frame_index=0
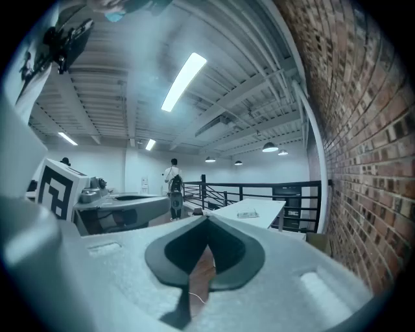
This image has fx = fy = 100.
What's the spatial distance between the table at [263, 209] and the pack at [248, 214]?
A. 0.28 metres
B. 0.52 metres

A.

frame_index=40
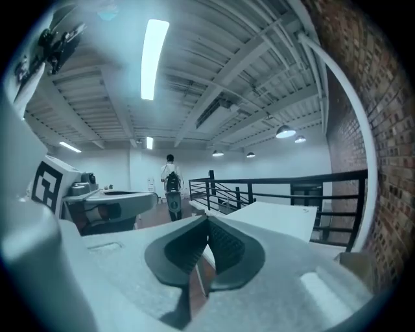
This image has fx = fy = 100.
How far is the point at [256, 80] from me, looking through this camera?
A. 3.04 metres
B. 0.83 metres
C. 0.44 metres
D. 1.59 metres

D.

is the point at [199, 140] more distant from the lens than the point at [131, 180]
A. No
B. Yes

B.

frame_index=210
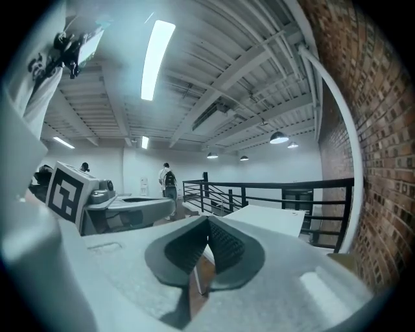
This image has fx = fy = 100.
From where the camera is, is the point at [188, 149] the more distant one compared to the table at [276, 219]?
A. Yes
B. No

A.

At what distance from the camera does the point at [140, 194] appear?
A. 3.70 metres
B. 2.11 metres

A.

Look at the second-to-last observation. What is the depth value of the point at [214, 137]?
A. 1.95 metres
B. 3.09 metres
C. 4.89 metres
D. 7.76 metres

C.

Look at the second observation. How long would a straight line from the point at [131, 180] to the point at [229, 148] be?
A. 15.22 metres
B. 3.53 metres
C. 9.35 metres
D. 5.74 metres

D.

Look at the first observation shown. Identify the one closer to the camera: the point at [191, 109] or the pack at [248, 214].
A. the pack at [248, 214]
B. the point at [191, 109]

A.

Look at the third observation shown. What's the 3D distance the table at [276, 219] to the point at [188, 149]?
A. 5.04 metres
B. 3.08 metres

A.

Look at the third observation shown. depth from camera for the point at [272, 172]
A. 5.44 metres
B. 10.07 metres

A.

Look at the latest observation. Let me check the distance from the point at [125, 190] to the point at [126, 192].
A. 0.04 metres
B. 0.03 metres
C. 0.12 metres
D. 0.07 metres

C.

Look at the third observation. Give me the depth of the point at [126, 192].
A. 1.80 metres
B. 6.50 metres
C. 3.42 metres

C.

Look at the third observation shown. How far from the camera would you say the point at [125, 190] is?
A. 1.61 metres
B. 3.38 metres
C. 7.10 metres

B.

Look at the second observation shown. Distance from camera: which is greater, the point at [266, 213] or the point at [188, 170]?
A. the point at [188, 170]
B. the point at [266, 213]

A.

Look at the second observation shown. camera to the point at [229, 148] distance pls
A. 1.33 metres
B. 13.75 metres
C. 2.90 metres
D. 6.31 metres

D.

